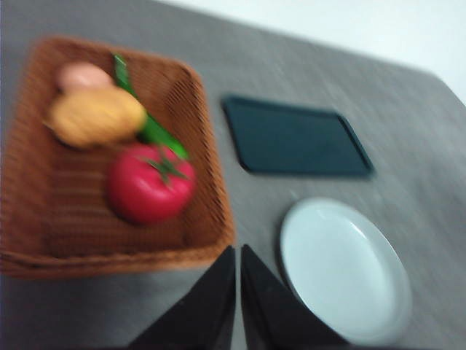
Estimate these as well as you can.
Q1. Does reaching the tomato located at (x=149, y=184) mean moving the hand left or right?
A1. left

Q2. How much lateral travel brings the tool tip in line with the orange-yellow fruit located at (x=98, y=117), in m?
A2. left 0.143 m

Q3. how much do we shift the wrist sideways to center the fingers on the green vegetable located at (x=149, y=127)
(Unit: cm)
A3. left 10.7 cm

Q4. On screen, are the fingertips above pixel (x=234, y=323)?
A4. yes

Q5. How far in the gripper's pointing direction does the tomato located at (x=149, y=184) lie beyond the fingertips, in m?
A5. 0.171 m

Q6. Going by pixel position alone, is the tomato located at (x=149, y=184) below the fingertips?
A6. no

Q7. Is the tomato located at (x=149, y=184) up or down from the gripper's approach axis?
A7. down

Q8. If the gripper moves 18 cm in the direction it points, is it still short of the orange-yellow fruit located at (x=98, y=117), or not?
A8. yes

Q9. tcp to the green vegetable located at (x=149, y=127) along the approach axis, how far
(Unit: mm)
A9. 283 mm

